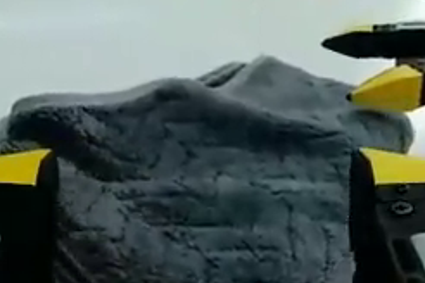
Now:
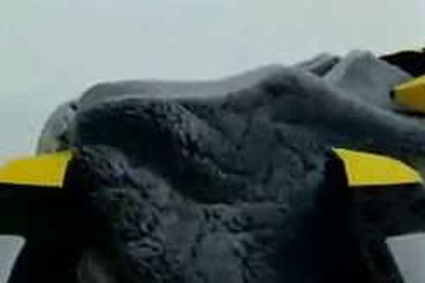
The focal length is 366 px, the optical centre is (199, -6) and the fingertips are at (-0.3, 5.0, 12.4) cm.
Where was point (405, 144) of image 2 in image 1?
[281, 135]
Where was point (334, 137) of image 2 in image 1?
[213, 132]
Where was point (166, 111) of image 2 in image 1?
[69, 114]
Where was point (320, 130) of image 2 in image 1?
[201, 127]
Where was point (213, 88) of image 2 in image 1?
[113, 97]
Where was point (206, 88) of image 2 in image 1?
[108, 97]
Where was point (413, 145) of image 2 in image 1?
[289, 136]
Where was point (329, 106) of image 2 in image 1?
[210, 107]
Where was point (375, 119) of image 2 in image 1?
[254, 116]
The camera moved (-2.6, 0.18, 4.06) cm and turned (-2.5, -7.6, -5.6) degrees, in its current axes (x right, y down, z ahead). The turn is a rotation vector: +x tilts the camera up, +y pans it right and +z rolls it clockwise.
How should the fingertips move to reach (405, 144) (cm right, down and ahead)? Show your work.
Same point in image 1: (281, 135)
Lens distortion: too large to triangulate
Depth ≈ 13.2 cm
Right of the camera ≈ 9.0 cm
Down from the camera ≈ 6.6 cm
From the fingertips = (right, down, depth) - fingertips = (9.0, 6.6, 13.2) - (-0.3, 5.0, 12.4) = (9.3, 1.6, 0.8) cm
Between the fingers? no
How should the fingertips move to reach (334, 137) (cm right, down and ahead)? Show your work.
Same point in image 1: (213, 132)
Lens distortion: too large to triangulate
Depth ≈ 13.8 cm
Right of the camera ≈ 5.7 cm
Down from the camera ≈ 6.0 cm
From the fingertips = (right, down, depth) - fingertips = (5.7, 6.0, 13.8) - (-0.3, 5.0, 12.4) = (6.0, 1.0, 1.4) cm
Between the fingers? no
